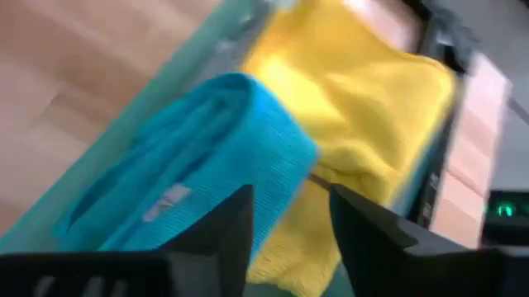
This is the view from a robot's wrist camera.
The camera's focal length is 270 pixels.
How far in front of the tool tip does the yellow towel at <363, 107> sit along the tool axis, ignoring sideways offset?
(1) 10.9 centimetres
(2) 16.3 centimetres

(1) 10.9 centimetres

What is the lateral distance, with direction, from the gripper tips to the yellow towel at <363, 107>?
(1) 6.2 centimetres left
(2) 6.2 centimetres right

(2) 6.2 centimetres right

